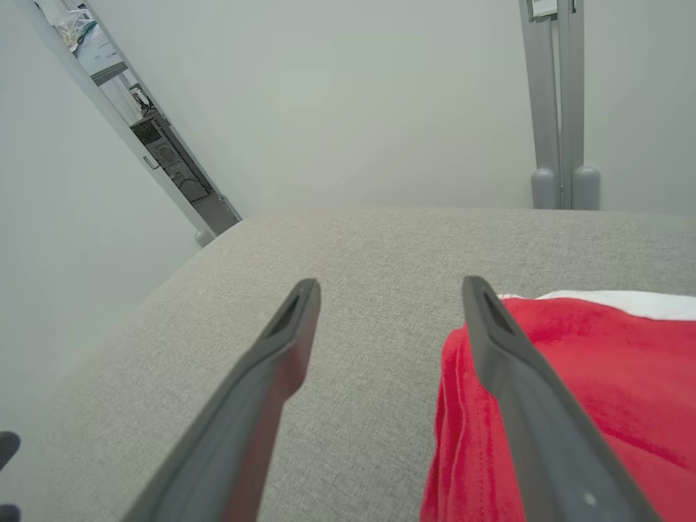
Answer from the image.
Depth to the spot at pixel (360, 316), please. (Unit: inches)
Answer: Approximately 12.1 in.
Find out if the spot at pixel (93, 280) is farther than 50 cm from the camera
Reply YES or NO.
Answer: YES
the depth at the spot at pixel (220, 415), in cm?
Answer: Its depth is about 6.9 cm.
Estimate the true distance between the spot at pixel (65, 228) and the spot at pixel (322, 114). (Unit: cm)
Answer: Somewhere around 58.4 cm.
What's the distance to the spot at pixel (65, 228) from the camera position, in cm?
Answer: Roughly 77.5 cm from the viewpoint.
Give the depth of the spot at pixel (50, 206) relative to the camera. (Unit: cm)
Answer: It's roughly 75.1 cm from the lens.
